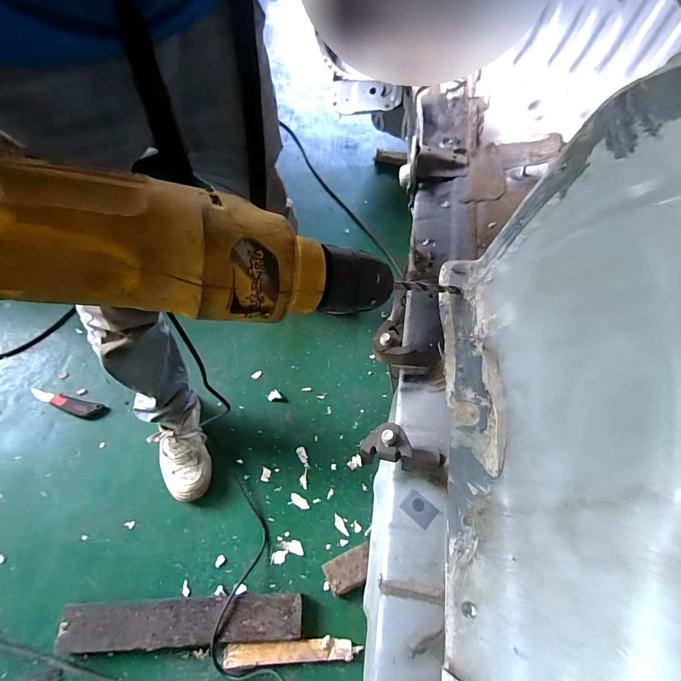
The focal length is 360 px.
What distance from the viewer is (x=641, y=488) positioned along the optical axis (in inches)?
4.86

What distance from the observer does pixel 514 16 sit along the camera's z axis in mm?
672

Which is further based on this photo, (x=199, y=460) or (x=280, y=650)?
(x=199, y=460)

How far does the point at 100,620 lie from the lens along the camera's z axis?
0.711 m

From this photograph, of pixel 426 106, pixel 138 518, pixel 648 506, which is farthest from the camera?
pixel 138 518

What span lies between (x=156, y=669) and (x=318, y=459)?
50.0cm

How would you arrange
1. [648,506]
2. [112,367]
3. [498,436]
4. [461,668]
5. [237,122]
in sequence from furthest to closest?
[112,367] > [237,122] > [498,436] > [461,668] > [648,506]

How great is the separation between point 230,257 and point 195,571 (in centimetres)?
85.8

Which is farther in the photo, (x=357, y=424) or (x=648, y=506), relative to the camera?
(x=357, y=424)

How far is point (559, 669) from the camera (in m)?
0.137

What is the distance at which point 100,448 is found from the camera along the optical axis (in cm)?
89.2

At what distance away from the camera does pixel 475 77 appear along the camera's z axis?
2.283 feet

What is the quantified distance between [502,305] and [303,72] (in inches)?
72.38

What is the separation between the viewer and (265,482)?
0.869 metres

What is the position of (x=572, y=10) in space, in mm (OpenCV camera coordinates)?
(397, -565, 616)

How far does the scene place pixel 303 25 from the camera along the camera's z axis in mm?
1540

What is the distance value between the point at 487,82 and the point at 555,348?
74.1 centimetres

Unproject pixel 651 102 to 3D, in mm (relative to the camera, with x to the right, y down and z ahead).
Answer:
(131, -101, 152)

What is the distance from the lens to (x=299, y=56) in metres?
1.572

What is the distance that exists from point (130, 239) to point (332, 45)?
83.2 cm

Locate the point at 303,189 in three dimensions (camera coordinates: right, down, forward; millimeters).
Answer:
(-147, -600, 1436)

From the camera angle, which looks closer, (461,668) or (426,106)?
(461,668)

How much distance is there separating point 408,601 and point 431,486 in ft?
0.352
